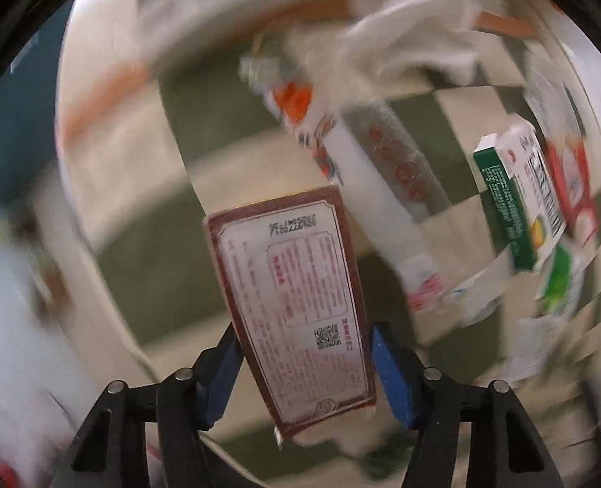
Operator: distance from camera to the flat carton seen at (293,305) (millimetres)? A rough figure will do.
Robot: 97
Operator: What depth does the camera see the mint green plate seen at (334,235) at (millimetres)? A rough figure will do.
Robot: Not in the image.
